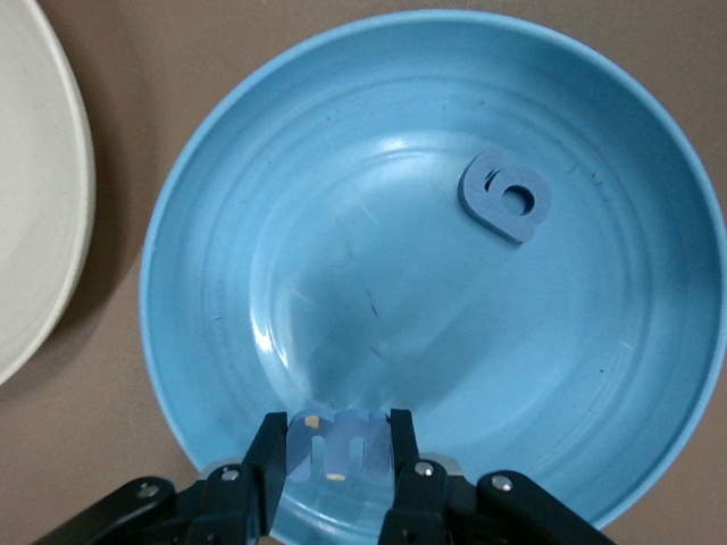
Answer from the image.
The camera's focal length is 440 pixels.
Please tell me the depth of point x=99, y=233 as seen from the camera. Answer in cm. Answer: 17.1
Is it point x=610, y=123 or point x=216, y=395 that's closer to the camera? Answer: point x=610, y=123
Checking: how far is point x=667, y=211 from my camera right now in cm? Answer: 14.7
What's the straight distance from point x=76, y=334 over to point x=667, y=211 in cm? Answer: 22.8
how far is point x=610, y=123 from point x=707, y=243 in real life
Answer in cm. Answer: 5.0
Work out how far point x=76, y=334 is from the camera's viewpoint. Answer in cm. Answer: 17.9
